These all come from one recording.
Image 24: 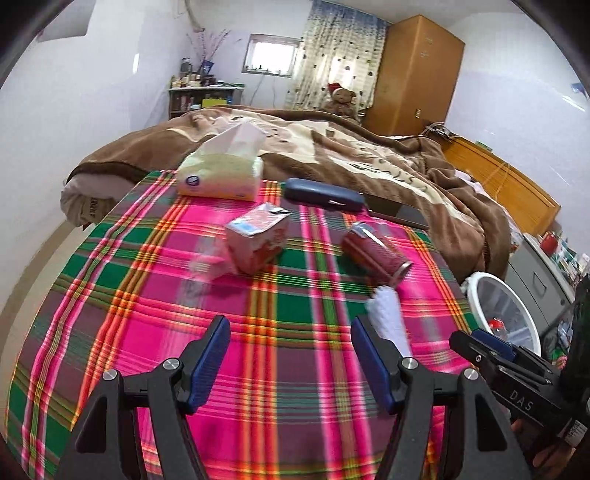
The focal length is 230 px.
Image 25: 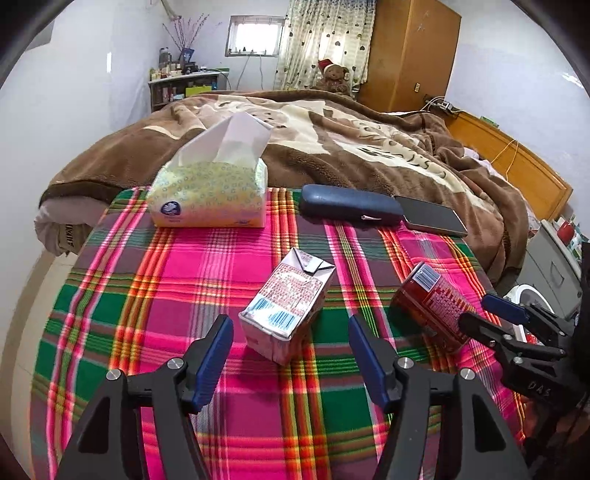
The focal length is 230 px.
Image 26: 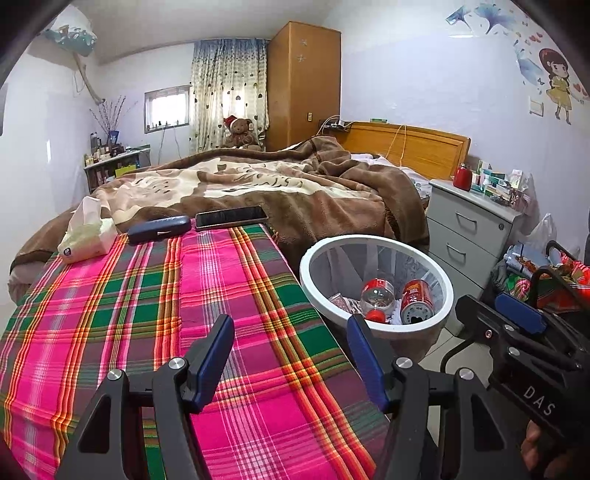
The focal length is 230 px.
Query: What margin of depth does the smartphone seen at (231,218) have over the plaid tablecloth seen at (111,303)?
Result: about 0.22 meters
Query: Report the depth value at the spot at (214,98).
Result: about 1.98 meters
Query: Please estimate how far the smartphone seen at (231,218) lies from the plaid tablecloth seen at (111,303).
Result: about 0.30 meters
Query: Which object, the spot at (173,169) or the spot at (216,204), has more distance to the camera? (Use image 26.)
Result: the spot at (173,169)
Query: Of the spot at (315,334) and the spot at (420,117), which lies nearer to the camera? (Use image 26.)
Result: the spot at (315,334)
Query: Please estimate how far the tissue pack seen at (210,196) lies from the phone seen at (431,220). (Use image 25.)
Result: about 0.33 meters
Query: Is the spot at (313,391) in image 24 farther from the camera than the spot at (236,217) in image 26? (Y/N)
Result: N
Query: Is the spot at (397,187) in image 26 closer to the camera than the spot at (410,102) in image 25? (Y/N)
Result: Y
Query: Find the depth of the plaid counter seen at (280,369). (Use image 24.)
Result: about 0.17 meters
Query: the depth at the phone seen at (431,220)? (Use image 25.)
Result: about 0.32 meters
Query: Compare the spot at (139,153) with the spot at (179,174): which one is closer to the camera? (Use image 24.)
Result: the spot at (179,174)
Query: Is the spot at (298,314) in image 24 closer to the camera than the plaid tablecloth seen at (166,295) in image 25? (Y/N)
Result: N
